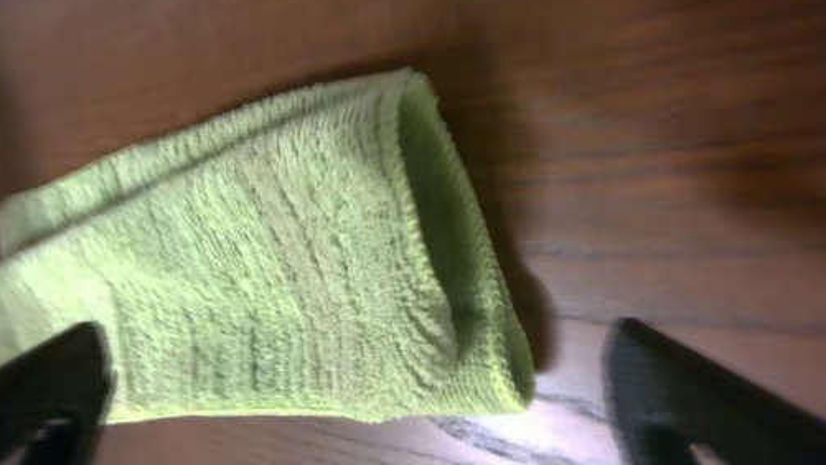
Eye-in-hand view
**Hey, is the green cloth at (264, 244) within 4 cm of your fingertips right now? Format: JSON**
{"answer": false}

